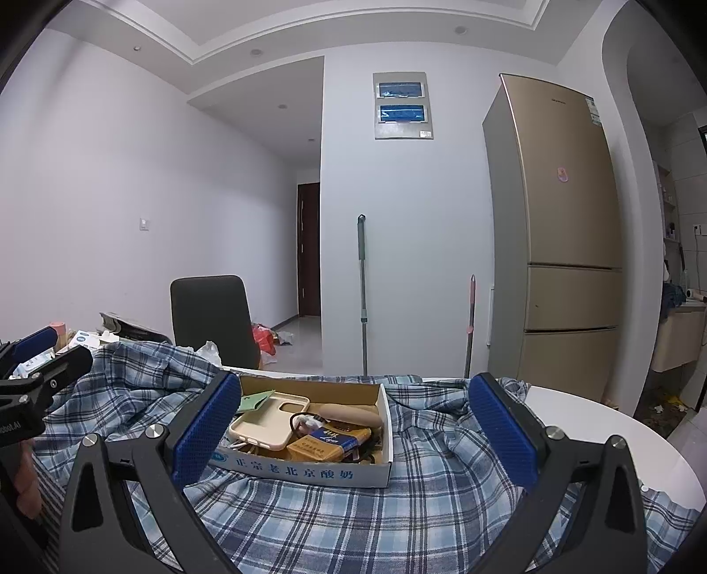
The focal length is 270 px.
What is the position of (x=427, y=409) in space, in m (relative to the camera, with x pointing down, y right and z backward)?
(0.176, 0.115, -0.381)

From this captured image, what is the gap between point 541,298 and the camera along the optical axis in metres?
0.83

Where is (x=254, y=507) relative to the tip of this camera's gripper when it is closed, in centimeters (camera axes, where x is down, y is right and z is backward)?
(17.2, -9.7, -6.4)

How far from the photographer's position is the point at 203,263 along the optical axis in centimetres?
218.3

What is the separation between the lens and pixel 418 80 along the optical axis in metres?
1.23

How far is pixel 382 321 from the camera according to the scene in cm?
145.9

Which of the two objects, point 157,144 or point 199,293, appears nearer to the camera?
point 199,293

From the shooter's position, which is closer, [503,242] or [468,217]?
[503,242]

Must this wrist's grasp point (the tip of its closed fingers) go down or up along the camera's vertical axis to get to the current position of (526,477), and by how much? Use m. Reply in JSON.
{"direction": "down", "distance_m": 0.019}

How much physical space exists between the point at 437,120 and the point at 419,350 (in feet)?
4.31

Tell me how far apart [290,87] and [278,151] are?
1.67 m

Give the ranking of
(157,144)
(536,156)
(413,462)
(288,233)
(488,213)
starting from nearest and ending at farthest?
(413,462) < (536,156) < (488,213) < (157,144) < (288,233)

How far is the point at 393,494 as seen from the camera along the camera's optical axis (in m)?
0.22

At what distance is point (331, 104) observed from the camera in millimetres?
1366

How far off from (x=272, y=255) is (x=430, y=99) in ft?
9.31

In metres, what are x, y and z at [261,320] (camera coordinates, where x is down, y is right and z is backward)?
(0.318, -1.146, -3.291)

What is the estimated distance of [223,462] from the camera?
0.23 meters

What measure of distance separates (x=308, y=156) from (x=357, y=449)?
13.459ft

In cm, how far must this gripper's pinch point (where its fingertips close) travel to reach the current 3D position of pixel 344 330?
138.8

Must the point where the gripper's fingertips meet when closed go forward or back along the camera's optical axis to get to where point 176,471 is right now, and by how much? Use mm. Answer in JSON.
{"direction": "back", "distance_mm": 75}

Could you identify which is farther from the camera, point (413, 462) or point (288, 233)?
point (288, 233)

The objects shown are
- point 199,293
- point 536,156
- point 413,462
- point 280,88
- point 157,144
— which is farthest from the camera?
point 280,88

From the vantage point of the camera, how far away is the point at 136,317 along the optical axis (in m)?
1.44

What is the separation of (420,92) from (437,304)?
126.0 cm

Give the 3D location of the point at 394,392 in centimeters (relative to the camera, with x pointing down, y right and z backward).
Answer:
(16.1, 6.9, -42.4)

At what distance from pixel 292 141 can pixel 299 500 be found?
11.912ft

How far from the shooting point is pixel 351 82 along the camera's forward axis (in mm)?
1317
